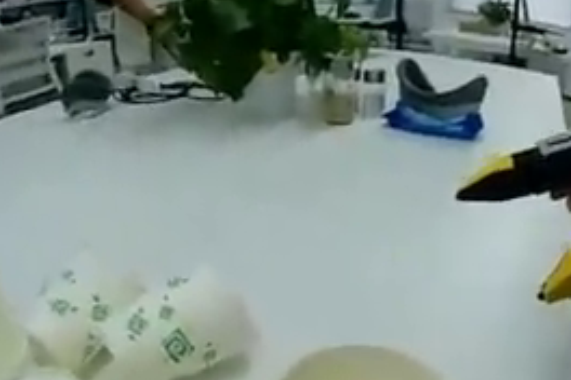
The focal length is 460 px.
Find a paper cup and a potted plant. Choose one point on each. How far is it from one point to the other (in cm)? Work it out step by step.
Paper cup: at (187, 327), depth ~ 26.3 cm
Potted plant: at (230, 29), depth ~ 69.5 cm
Offset across the image ~ 36.5 cm
Depth offset = 69.5 - 26.3 = 43.2 cm
Straight-line distance = sqrt(offset across the image**2 + depth offset**2) = sqrt(36.5**2 + 43.2**2) = 56.6 cm
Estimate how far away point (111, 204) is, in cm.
53.7
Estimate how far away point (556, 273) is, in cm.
19.2
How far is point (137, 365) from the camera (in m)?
0.25
